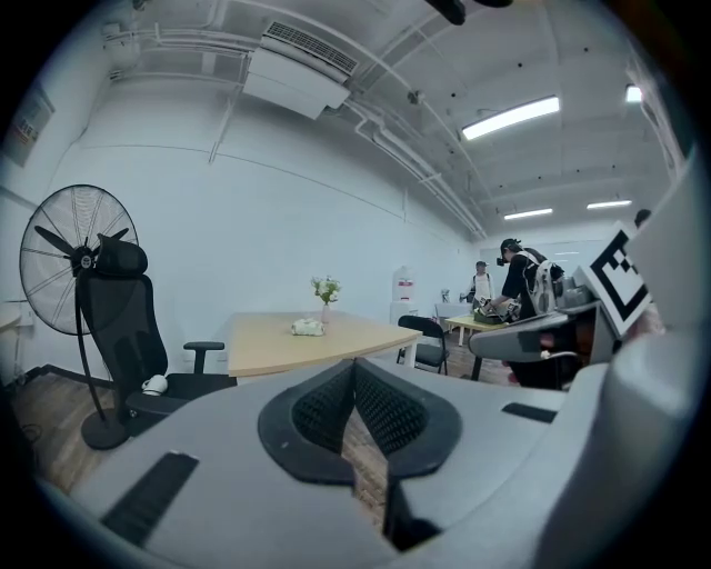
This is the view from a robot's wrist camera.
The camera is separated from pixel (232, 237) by 1165 millimetres.
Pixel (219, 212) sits 1087 millimetres from the camera.
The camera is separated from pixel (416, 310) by 2182 millimetres.
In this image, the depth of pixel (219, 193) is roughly 1071 millimetres.
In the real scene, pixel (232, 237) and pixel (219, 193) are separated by 402 millimetres, point to point.
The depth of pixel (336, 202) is 1775 millimetres.
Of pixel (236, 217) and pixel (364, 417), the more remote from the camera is pixel (236, 217).
